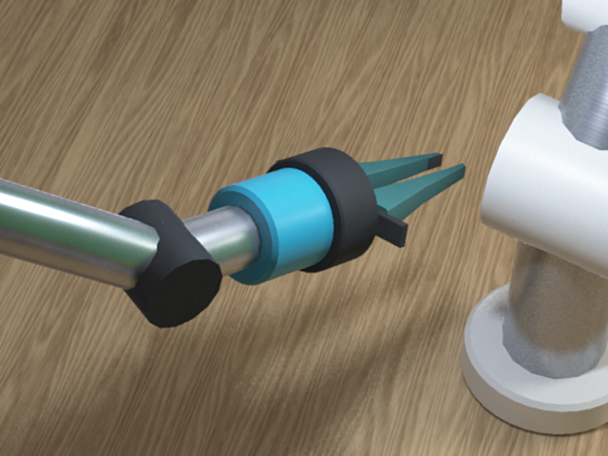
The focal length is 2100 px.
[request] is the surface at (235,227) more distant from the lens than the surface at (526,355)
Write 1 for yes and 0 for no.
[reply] 0
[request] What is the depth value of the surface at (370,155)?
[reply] About 1.83 meters.
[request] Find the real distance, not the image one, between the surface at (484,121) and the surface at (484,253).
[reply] About 0.16 meters.
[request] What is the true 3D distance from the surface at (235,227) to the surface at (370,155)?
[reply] About 0.51 meters.
